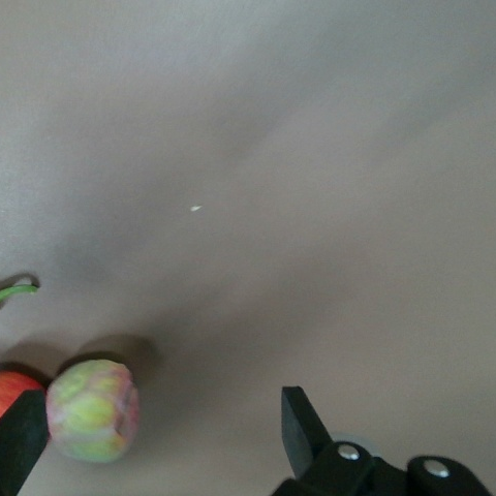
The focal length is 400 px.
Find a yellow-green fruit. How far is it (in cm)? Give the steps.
Position in the image: (92, 407)
Endpoints: (92, 360), (92, 461)
Size in the image = 461 - 360 = 101 px
Physical size ≈ 7.4 cm
Depth = focal length * physical size / size in the image = 400 * 7.4 / 101 = 29.3 cm
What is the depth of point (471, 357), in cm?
35.2
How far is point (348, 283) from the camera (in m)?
0.316
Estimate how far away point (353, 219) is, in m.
0.292
